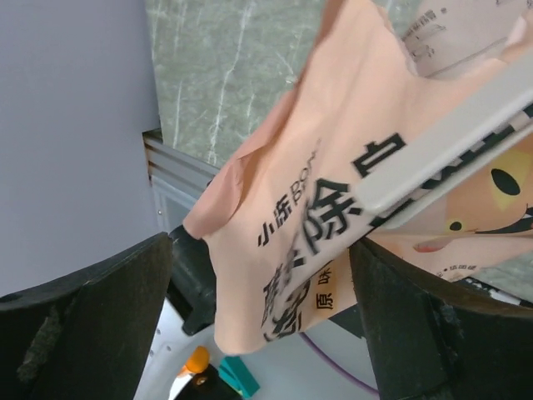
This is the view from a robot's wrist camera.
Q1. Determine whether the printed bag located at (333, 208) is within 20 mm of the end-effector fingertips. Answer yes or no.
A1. no

